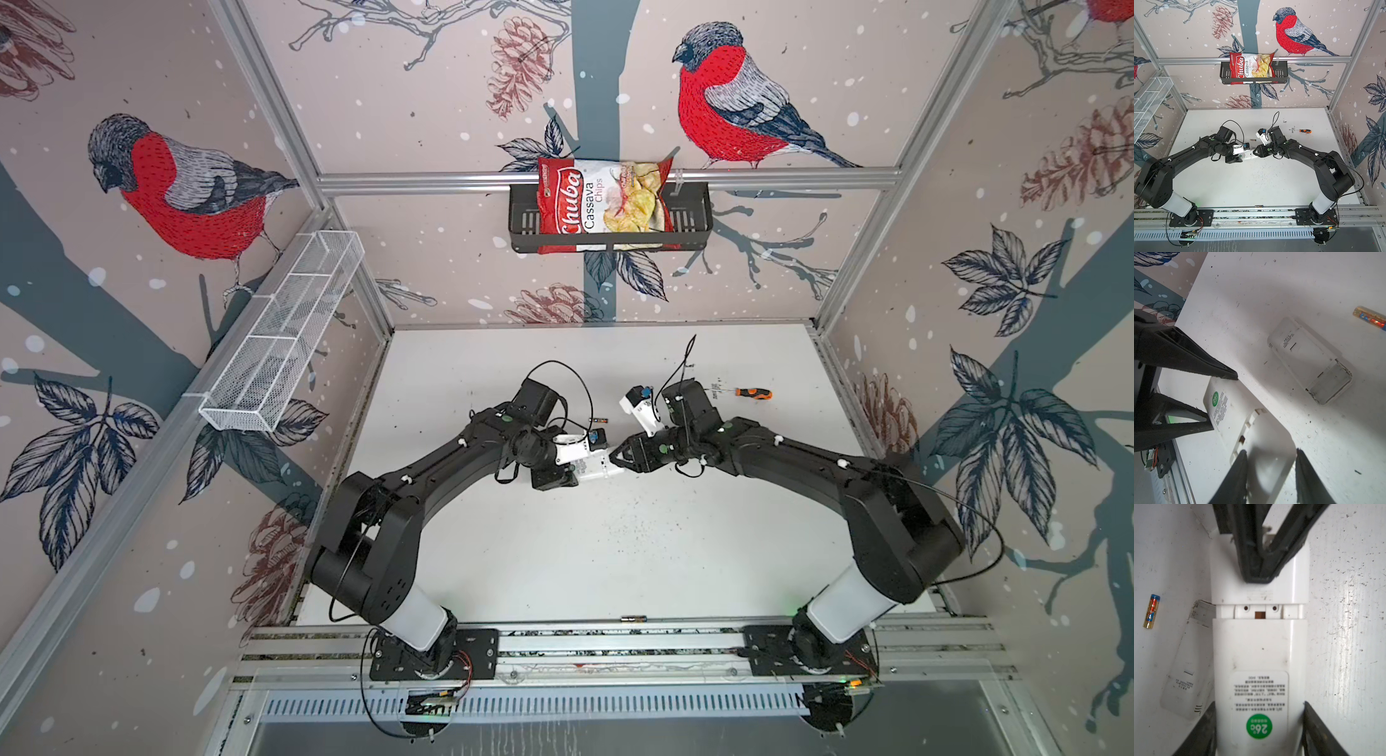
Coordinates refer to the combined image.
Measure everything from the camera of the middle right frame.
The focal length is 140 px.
The horizontal offset in the image from the tool tip to the loose white plastic shell at [1309, 361] is 0.050 meters to the right.
The approach depth from the fingertips to the loose white plastic shell at [1309, 361] is about 0.108 meters.
